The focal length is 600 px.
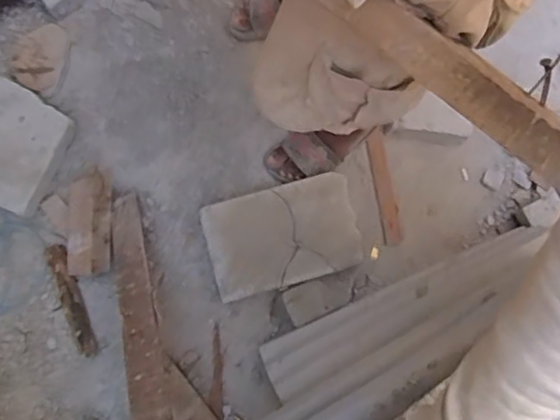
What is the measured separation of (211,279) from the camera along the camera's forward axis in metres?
1.265

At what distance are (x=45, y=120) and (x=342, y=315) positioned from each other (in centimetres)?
74.2

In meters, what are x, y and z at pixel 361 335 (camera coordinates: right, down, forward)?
(0.139, 0.215, 1.072)

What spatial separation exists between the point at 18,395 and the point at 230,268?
49.6 cm

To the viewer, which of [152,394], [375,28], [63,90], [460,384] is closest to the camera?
[460,384]

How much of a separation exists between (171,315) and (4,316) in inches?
13.83

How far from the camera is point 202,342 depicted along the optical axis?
49.85 inches

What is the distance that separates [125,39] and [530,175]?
96.0 cm

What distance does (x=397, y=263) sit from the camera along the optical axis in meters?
1.300

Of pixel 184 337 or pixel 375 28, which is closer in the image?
pixel 375 28

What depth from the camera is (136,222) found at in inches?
47.14

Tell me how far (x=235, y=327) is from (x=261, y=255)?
0.174m

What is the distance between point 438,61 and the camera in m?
0.520

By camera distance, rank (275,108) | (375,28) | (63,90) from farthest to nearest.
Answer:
1. (63,90)
2. (275,108)
3. (375,28)

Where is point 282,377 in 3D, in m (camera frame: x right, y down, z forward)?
(0.003, 0.287, 1.065)

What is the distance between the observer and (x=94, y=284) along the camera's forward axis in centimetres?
126.1

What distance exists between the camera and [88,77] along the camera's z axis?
133.8 cm

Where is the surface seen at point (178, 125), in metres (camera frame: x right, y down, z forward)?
(-0.232, -0.192, 1.348)

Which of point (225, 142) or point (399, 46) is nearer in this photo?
point (399, 46)

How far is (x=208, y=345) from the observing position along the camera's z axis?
1267 millimetres

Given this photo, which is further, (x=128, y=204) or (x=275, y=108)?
(x=128, y=204)

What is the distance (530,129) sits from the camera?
545 millimetres

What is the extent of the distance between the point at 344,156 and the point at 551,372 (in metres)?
0.974
